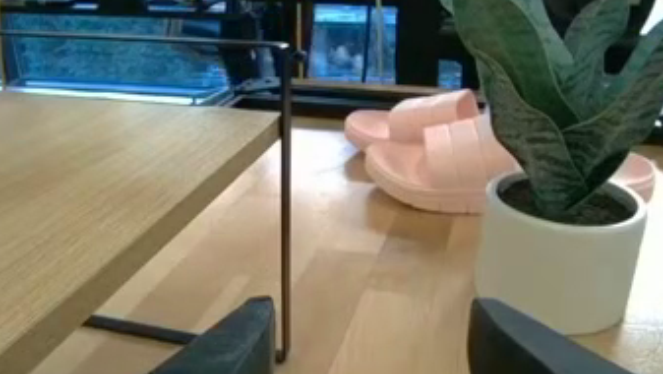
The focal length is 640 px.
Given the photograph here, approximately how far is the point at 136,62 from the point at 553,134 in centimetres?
322.2

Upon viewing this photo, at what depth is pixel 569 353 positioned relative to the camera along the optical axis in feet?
0.269

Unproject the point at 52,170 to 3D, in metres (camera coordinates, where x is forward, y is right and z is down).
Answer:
(0.267, -0.119, -0.007)

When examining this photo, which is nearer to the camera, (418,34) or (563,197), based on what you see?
(563,197)

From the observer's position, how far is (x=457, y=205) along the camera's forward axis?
0.548m

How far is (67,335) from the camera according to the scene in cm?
18.1

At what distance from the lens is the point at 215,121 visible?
1.068 ft

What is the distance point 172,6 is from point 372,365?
1.937 metres

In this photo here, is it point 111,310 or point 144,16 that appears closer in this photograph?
point 111,310

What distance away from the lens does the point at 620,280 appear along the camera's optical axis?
0.394 metres

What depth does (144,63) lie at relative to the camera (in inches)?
129.66

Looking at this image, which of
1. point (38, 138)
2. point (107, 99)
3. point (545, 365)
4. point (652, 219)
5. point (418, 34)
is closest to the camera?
point (545, 365)

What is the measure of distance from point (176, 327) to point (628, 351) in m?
0.280

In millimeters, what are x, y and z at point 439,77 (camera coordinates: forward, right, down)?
(1203, 201, -203)

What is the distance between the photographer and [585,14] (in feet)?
1.205

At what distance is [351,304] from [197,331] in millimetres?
103

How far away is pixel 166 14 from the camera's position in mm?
2070

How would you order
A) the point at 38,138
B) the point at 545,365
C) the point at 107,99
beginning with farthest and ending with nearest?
the point at 107,99, the point at 38,138, the point at 545,365

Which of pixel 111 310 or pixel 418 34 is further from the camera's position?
pixel 418 34

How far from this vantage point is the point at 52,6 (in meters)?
2.181

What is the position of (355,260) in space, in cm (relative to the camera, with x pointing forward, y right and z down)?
(48.2, 1.7, 5.6)

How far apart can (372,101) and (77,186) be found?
590 millimetres

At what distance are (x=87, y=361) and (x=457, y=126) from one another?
35.0cm
